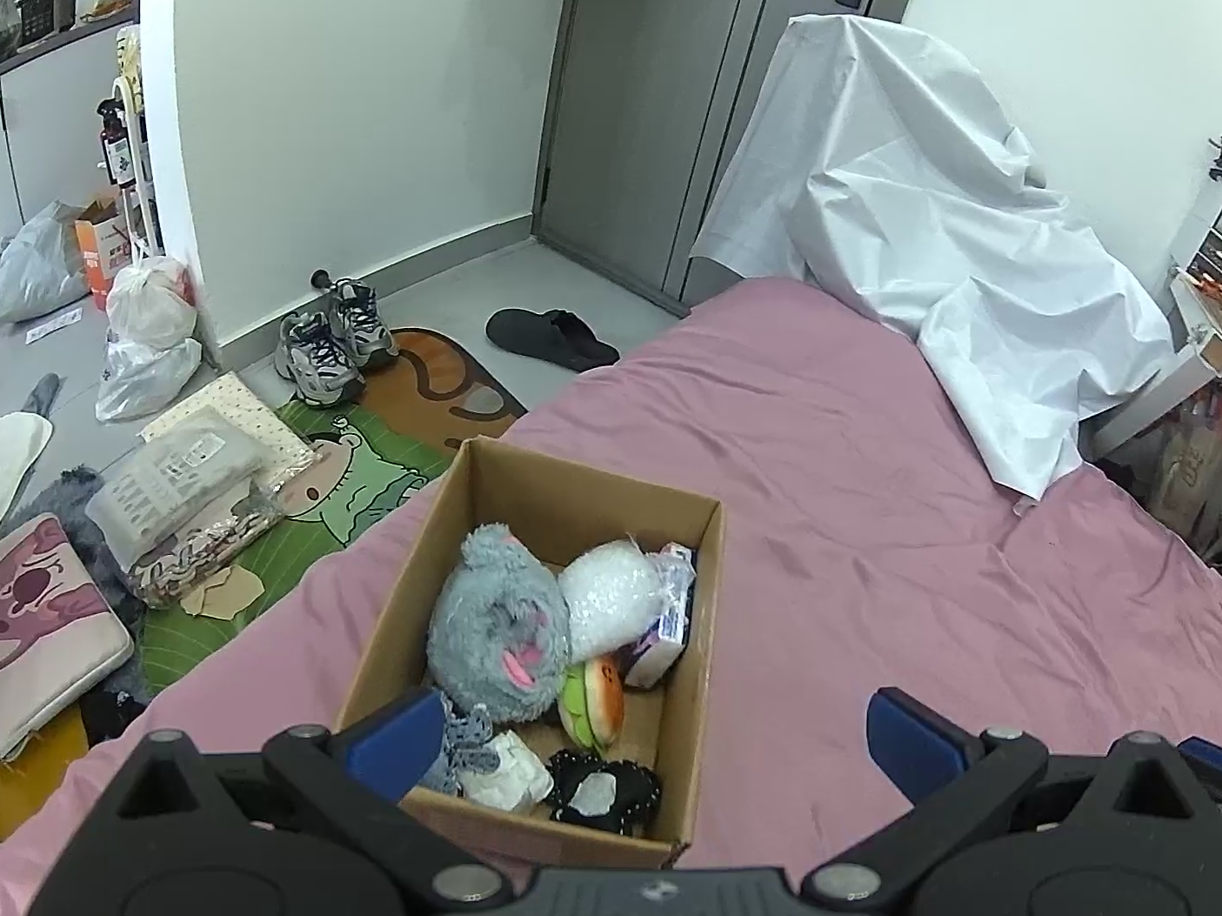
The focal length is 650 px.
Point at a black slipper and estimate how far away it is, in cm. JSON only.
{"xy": [557, 337], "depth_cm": 125.6}
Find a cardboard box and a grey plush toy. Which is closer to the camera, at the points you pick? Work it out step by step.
Cardboard box: at (561, 510), depth ~ 38.8 cm
Grey plush toy: at (498, 631), depth ~ 33.0 cm
Compare the depths: 33.0 < 38.8
Closer to the camera: grey plush toy
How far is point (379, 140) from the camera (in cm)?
107.6
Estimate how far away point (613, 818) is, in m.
0.30
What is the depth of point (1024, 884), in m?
0.05
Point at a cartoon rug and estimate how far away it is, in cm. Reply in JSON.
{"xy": [383, 446], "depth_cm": 106.5}
